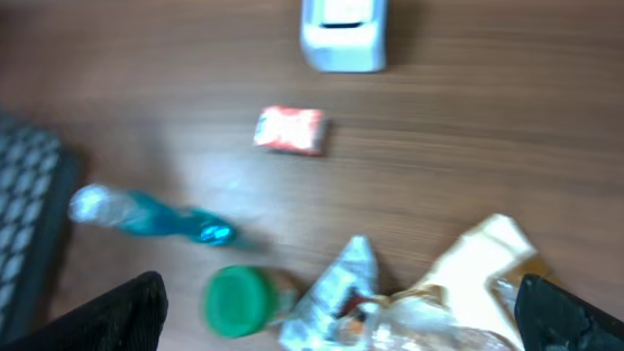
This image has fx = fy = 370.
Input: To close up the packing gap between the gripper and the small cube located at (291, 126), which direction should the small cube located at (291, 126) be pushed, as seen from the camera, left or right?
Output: Right.
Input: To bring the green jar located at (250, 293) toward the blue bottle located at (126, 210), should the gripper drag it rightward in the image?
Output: No.
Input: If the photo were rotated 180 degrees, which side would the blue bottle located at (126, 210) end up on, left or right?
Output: Right.
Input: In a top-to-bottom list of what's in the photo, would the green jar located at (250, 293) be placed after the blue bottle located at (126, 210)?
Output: Yes.
